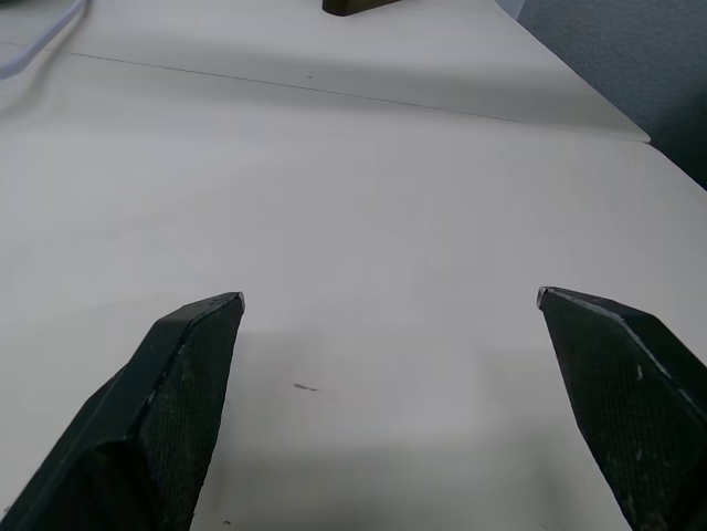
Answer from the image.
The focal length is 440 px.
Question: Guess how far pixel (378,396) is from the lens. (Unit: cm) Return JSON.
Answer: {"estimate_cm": 12}

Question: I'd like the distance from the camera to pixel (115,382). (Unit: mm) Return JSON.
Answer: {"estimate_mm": 63}

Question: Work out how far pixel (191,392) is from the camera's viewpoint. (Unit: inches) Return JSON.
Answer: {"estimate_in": 3}

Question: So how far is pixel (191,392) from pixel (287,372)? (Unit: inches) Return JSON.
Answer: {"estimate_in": 2}

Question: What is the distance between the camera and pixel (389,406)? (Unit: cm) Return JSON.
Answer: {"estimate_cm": 12}

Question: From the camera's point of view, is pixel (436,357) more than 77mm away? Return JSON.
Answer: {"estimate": true}

